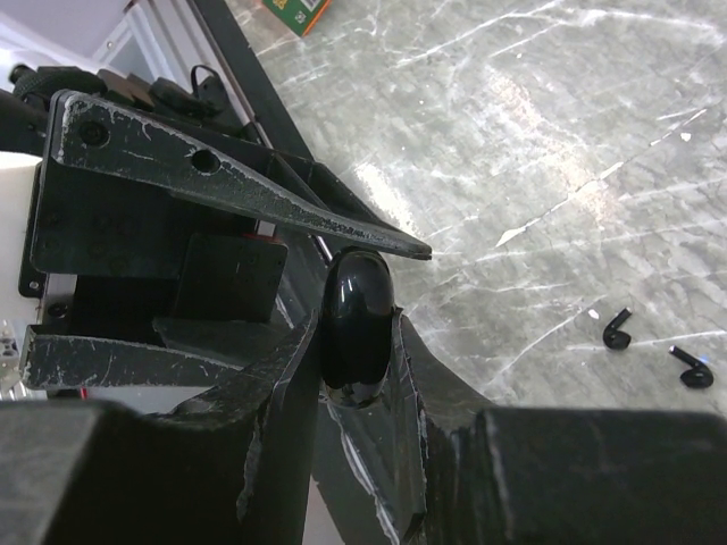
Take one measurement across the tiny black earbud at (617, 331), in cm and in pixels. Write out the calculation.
Real size ≈ 2.5 cm
Endpoints: (617, 316), (617, 350)
Size in the image = 350 - 316 = 34 px
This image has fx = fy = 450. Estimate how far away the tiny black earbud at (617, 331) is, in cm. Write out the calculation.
Distance from the camera = focal length × real size / size in the image = 450 × 2.5 / 34 = 33.1 cm
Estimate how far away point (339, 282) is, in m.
0.138
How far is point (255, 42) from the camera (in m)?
0.501
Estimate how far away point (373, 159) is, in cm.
42.5
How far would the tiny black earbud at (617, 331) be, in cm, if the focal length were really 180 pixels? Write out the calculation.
Distance from the camera = focal length × real size / size in the image = 180 × 2.5 / 34 = 13.2 cm
